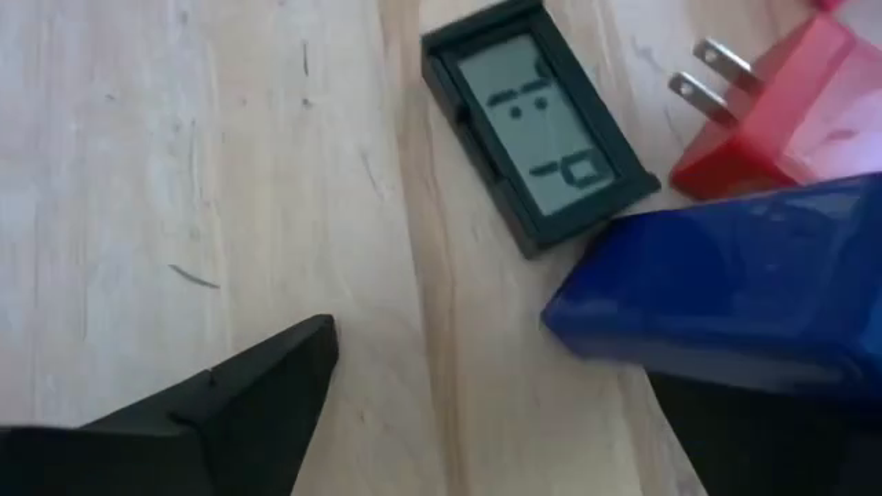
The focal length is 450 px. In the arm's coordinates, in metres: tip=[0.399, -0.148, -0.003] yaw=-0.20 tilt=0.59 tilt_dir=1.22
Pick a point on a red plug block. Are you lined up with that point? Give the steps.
Red plug block: at (793, 112)
Going straight down, the gripper lands at: (480, 332)
Offset right in the picture: about 0.071 m
Offset up in the picture: about 0.050 m
Picture right, in the arm's axes = (cos(yaw), sin(yaw)) = (cos(-0.20), sin(-0.20)) = (0.980, -0.199)
Picture up, in the arm's axes = (-sin(yaw), cos(yaw)) = (0.199, 0.980)
Move = offset right * picture right + offset up * picture up = 0.071 * (0.980, -0.199) + 0.050 * (0.199, 0.980) = (0.080, 0.035) m
Target = tip + move = (0.399, -0.148) + (0.080, 0.035) = (0.479, -0.113) m
Length of the move = sqrt(0.080^2 + 0.035^2) = 0.087 m
Lined up (within 0.02 m)? 0.087 >= 0.02, so no
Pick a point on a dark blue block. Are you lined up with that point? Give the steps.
Dark blue block: at (717, 288)
Going straight down, the gripper lands at: (480, 332)
Offset right in the picture: about 0.030 m
Offset up in the picture: about 0.004 m
Picture right, in the arm's axes = (cos(yaw), sin(yaw)) = (cos(-0.20), sin(-0.20)) = (0.980, -0.199)
Picture up, in the arm's axes = (-sin(yaw), cos(yaw)) = (0.199, 0.980)
Move = offset right * picture right + offset up * picture up = 0.030 * (0.980, -0.199) + 0.004 * (0.199, 0.980) = (0.030, -0.002) m
Target = tip + move = (0.399, -0.148) + (0.030, -0.002) = (0.429, -0.150) m
Length of the move = sqrt(0.030^2 + (-0.002)^2) = 0.030 m
Lined up (within 0.02 m)? 0.030 >= 0.02, so no
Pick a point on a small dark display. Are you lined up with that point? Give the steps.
Small dark display: at (536, 124)
Going straight down, the gripper lands at: (480, 332)
Offset right in the picture: about 0.013 m
Offset up in the picture: about 0.052 m
Picture right, in the arm's axes = (cos(yaw), sin(yaw)) = (cos(-0.20), sin(-0.20)) = (0.980, -0.199)
Picture up, in the arm's axes = (-sin(yaw), cos(yaw)) = (0.199, 0.980)
Move = offset right * picture right + offset up * picture up = 0.013 * (0.980, -0.199) + 0.052 * (0.199, 0.980) = (0.023, 0.048) m
Target = tip + move = (0.399, -0.148) + (0.023, 0.048) = (0.422, -0.100) m
Length of the move = sqrt(0.023^2 + 0.048^2) = 0.053 m
Lined up (within 0.02 m)? 0.053 >= 0.02, so no
